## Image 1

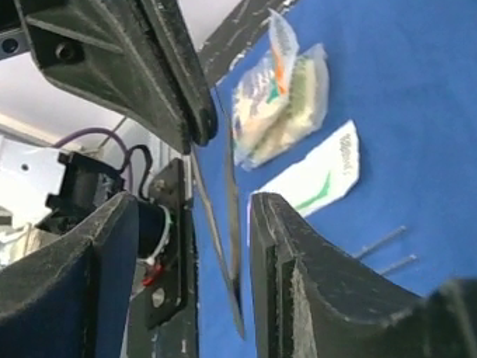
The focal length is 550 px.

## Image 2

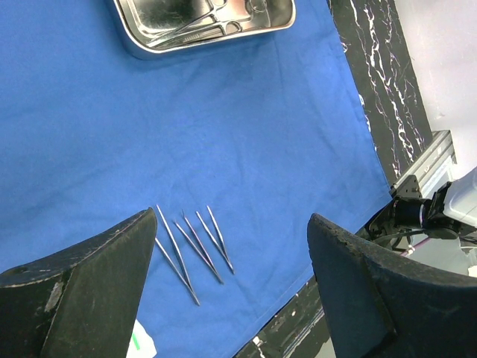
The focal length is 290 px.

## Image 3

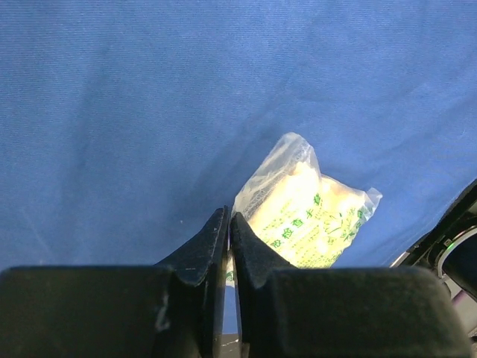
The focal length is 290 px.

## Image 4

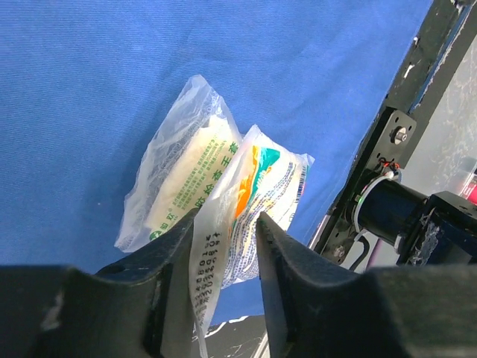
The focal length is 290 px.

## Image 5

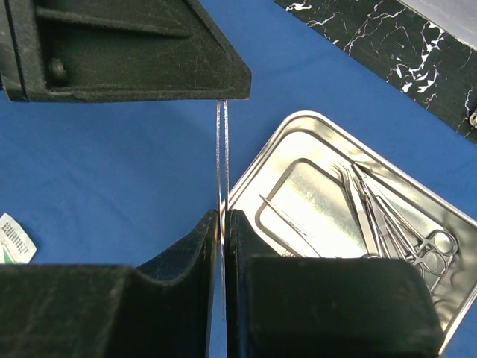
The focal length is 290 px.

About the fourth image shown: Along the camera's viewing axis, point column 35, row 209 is 13.3 centimeters out.
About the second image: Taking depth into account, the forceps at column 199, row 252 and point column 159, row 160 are 12.1 centimeters apart.
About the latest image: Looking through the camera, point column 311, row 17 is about 35.3 centimeters away.
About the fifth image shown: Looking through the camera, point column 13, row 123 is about 33.3 centimeters away.
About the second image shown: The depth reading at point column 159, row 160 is 33.6 centimeters.
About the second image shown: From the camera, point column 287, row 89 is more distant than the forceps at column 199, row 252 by 8.1 centimeters.
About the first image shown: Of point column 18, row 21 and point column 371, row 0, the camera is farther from point column 371, row 0.
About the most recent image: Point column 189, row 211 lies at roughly 32.0 centimeters from the camera.
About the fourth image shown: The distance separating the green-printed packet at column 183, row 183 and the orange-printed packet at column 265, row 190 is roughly 4.2 centimeters.
